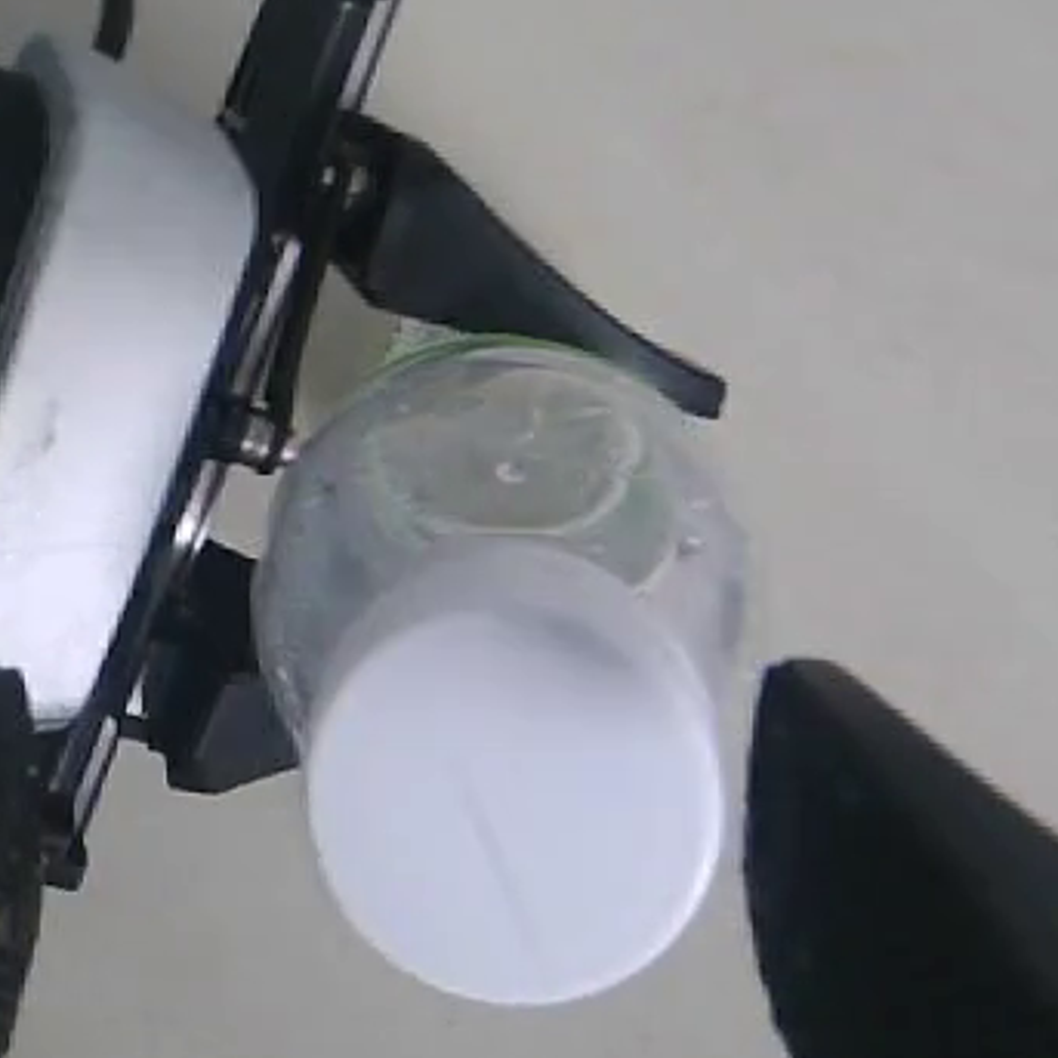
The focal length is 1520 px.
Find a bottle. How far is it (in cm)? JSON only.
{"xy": [498, 581], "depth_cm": 14.5}
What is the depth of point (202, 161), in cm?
15.4
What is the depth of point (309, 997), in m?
0.365
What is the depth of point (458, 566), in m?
0.149
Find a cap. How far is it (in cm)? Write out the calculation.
Location: (513, 760)
Opposite edges: (515, 544), (515, 1004)
Size in the image = 1004 - 544 = 460 px
Physical size ≈ 4.2 cm
Distance from the camera = focal length · physical size / size in the image = 1520 · 4.2 / 460 = 13.9 cm
